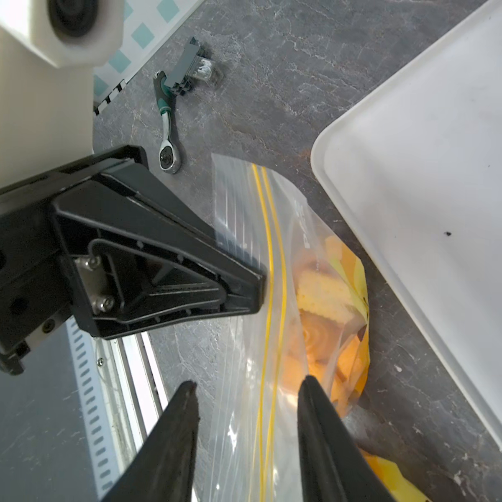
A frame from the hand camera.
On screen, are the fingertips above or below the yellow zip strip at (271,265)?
below
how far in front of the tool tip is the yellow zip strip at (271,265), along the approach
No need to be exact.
about 3 cm
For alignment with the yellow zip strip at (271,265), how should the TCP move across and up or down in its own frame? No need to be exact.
1 cm to the right and 3 cm up
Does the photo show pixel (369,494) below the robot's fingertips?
yes
